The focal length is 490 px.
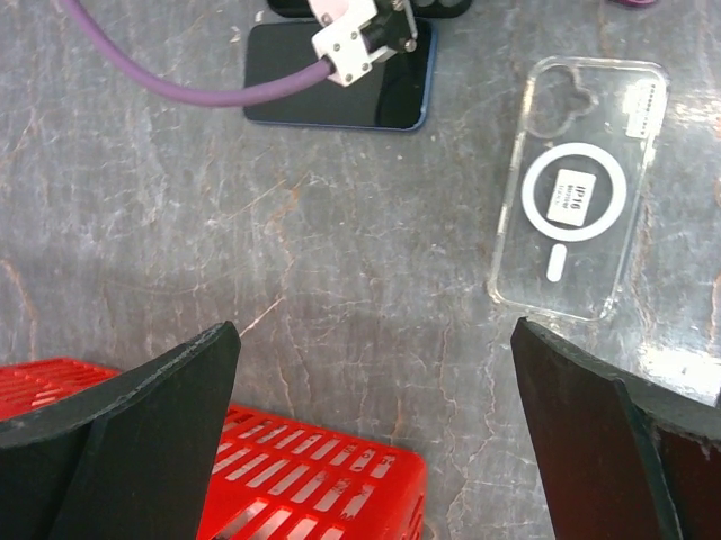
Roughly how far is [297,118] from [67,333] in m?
0.337

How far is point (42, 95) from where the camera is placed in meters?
0.476

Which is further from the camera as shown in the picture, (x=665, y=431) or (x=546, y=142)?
(x=546, y=142)

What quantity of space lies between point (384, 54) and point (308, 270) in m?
0.184

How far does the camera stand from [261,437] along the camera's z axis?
1.121ft

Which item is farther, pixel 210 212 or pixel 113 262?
pixel 113 262

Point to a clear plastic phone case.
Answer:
[578, 186]

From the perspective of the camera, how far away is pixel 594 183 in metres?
0.280

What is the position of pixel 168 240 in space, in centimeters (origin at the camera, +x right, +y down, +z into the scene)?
(-16.5, -2.6, 42.7)

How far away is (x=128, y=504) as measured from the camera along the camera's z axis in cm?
8.6

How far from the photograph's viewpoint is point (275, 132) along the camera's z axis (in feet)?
1.212

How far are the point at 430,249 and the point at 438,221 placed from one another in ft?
0.064

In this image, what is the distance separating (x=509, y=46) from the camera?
292mm

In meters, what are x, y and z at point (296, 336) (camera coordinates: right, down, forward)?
(-0.049, 0.052, 0.381)

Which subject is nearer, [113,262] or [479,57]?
[479,57]

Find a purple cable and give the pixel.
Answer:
[189,91]

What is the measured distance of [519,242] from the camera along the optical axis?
301 millimetres

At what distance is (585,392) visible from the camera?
96 mm

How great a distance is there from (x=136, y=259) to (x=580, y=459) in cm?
42.8
